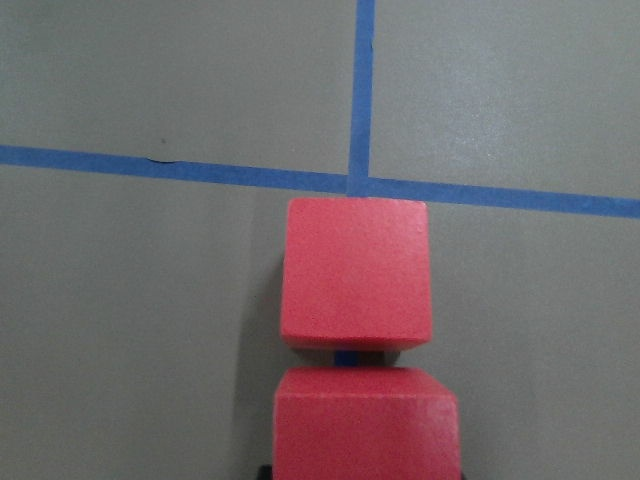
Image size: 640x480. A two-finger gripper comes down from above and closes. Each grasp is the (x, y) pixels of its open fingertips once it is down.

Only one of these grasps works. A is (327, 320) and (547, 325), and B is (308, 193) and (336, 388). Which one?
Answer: B

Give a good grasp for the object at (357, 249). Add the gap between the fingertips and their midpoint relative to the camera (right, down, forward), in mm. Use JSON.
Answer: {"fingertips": [[261, 281], [440, 285]], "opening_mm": 73, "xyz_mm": [12, 18, 187]}

